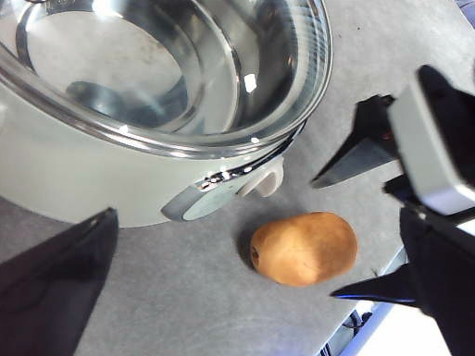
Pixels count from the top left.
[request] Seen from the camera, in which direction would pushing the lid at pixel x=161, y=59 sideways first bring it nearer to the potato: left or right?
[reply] right
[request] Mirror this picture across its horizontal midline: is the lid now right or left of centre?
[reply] left
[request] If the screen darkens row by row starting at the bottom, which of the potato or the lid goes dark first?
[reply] the potato
